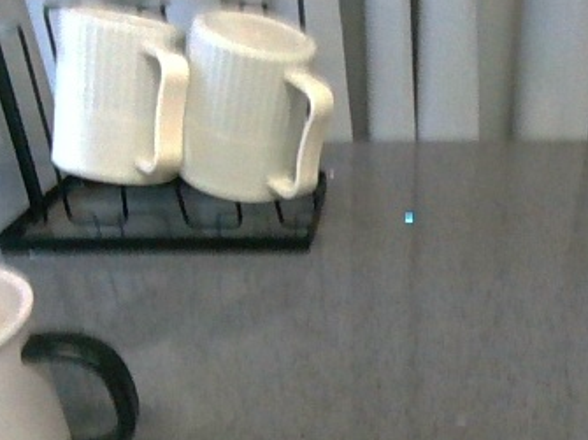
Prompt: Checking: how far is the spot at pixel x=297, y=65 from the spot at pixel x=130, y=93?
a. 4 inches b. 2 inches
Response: a

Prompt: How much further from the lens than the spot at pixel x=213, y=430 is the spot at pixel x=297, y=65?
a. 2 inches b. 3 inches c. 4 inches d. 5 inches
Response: c

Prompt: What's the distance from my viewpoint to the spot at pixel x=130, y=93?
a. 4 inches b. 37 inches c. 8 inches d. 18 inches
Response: d

